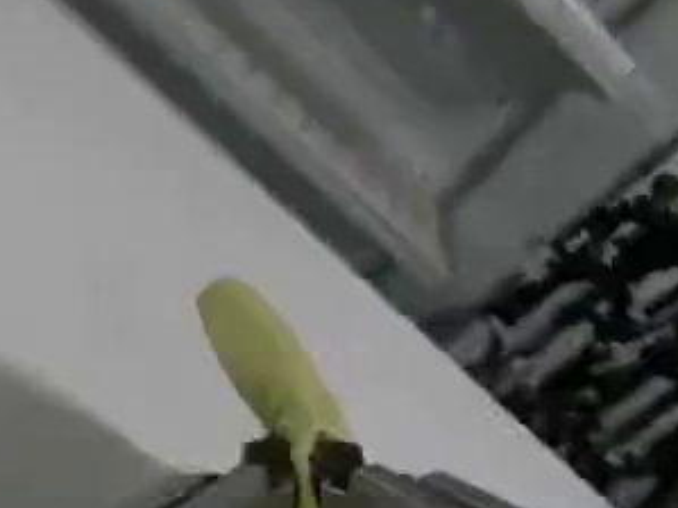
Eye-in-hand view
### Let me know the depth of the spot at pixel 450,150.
About 146.2 cm.

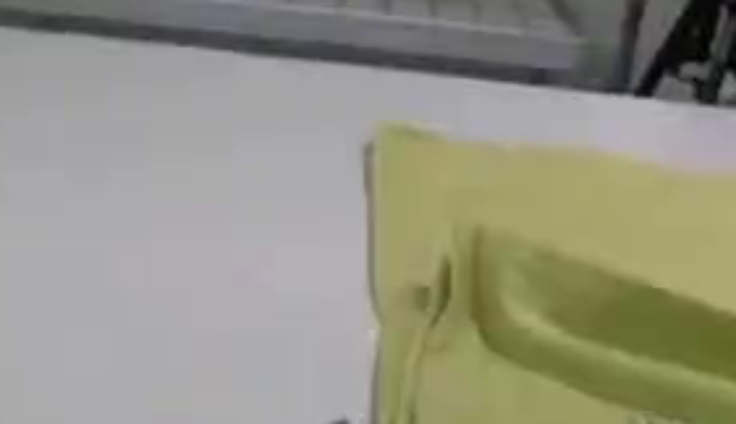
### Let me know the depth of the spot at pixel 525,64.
About 102.1 cm.

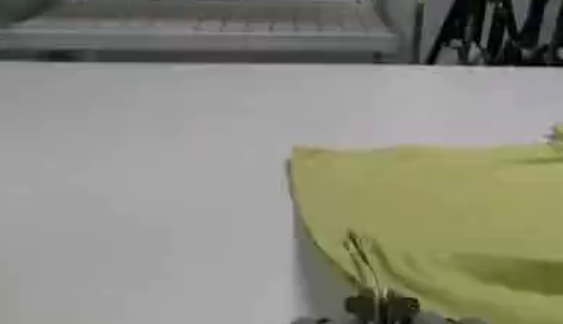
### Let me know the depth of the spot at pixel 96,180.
About 42.5 cm.

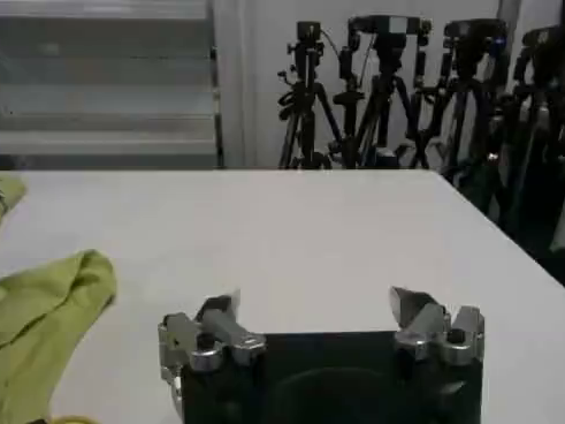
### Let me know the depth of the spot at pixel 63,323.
About 33.2 cm.

